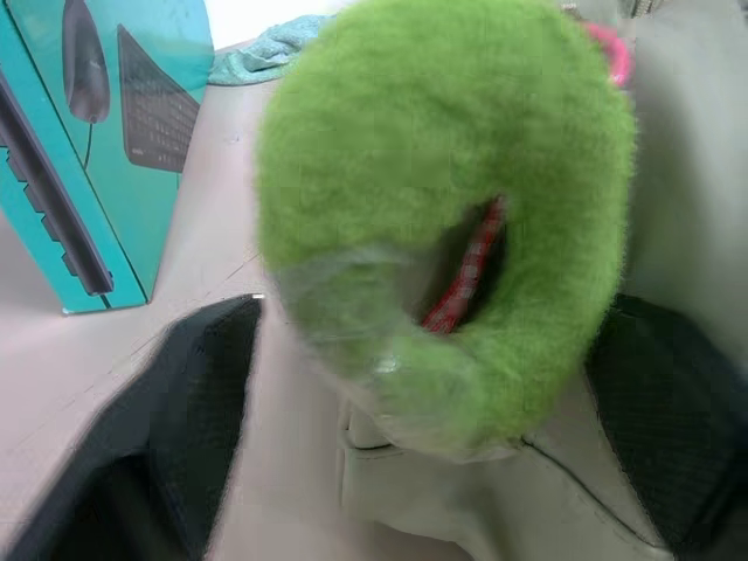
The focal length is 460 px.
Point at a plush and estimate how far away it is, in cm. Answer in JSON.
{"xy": [424, 110], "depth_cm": 6.3}
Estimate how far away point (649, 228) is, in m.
0.082
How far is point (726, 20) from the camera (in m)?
0.077
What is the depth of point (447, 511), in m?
0.123
